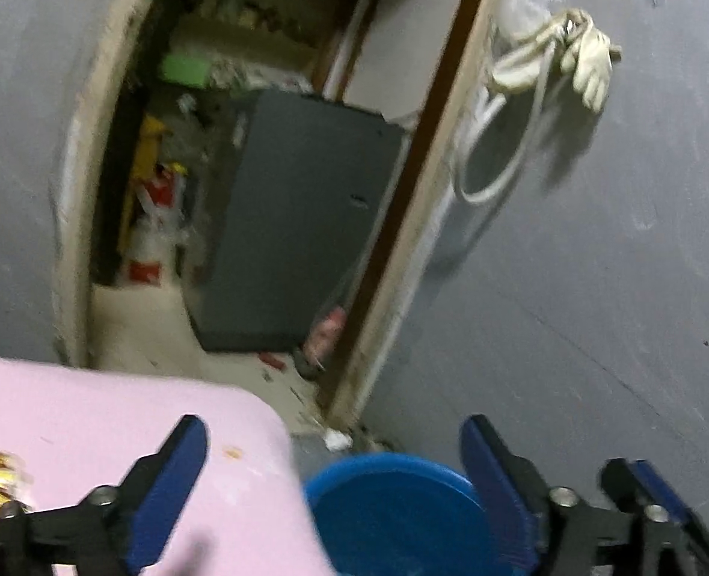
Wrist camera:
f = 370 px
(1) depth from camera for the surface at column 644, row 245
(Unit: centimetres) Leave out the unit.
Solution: 49.6
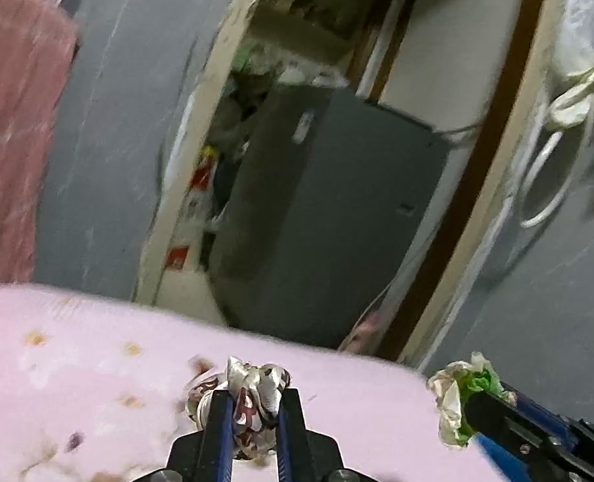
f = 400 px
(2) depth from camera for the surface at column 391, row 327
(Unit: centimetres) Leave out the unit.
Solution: 111.0
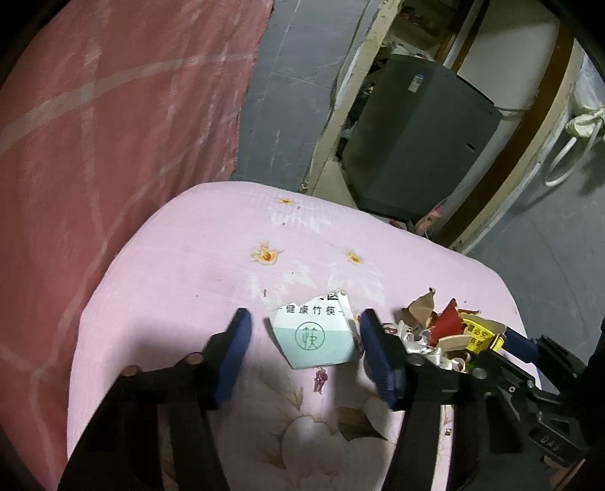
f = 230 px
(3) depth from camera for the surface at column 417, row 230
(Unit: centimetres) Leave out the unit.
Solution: 116.1
